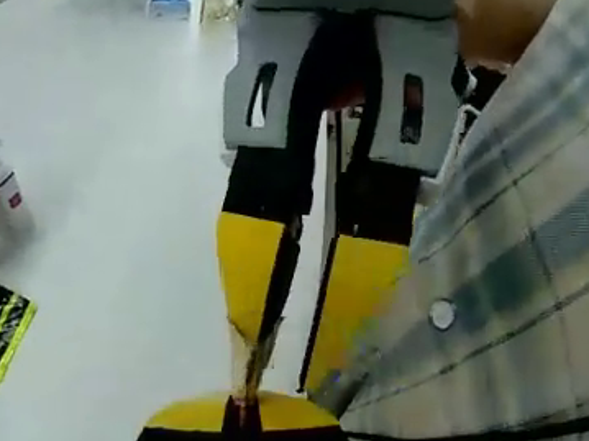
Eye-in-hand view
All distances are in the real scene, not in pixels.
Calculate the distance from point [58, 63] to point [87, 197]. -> 38.9cm
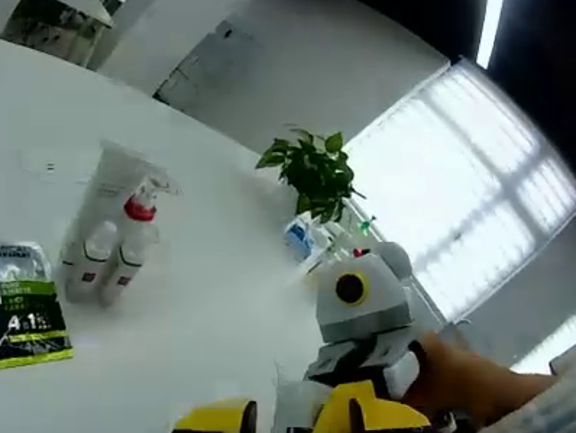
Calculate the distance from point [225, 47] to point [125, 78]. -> 122.3cm
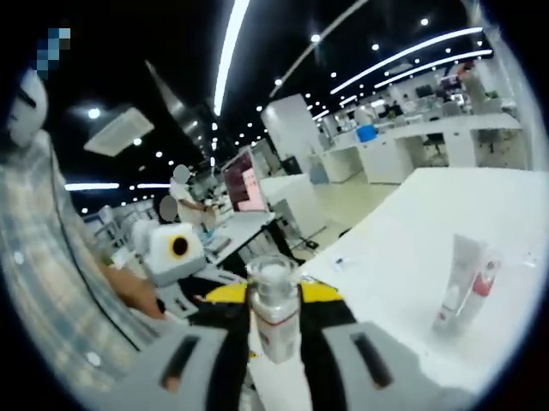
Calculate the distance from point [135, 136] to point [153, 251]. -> 295.9cm
